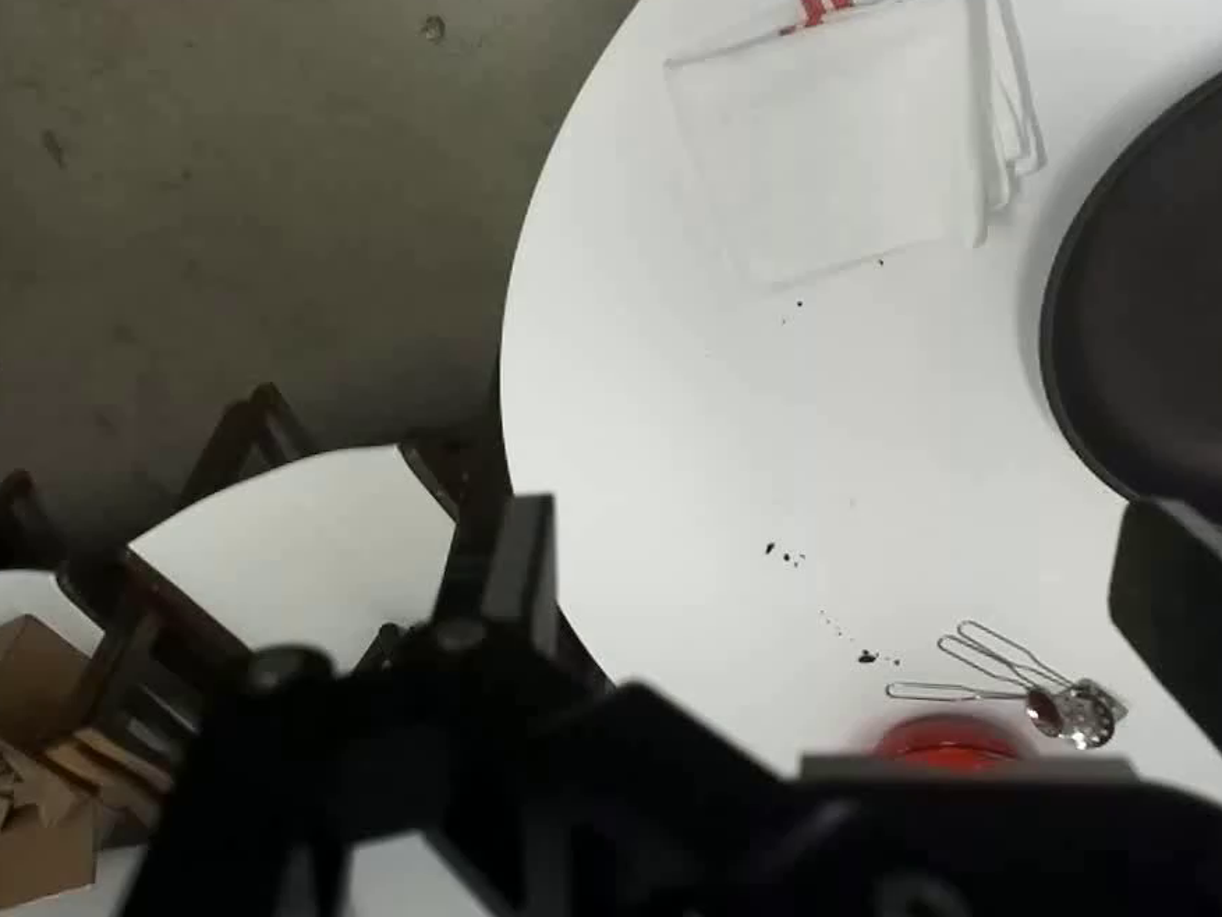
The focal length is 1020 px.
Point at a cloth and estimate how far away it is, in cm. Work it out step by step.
Position in the image: (852, 99)
Endpoints: (707, 194), (1019, 63)
Apparent size = √((1019 − 707)² + (194 − 63)²) = 338 px
True size ≈ 18.5 cm
Distance from the camera = focal length × true size / apparent size = 1020 × 18.5 / 338 = 55.8 cm
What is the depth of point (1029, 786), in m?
0.10
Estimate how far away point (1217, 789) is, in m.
0.83
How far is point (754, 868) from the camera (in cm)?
7.7
